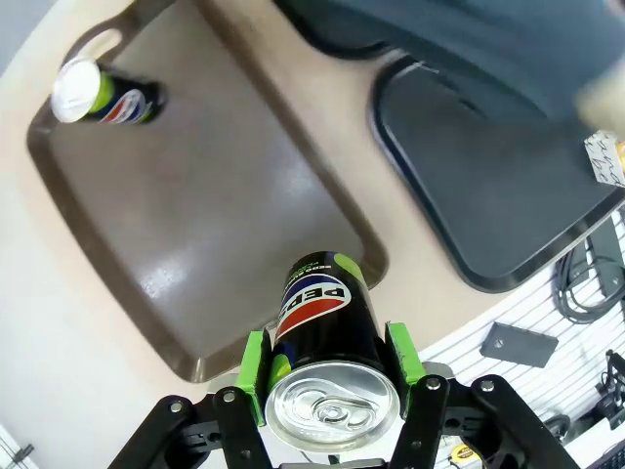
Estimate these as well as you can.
Question: which of the point at <274, 423> and the slim dark Pepsi can at <322, 312> does the camera see from farther away
Answer: slim dark Pepsi can at <322, 312>

Question: Given the point at <361, 400> and the point at <289, 137>, return the one closer to the camera.
Answer: point at <361, 400>

Question: I'd like the distance from the camera to the point at <386, 117>. [cm]
Answer: 31.5

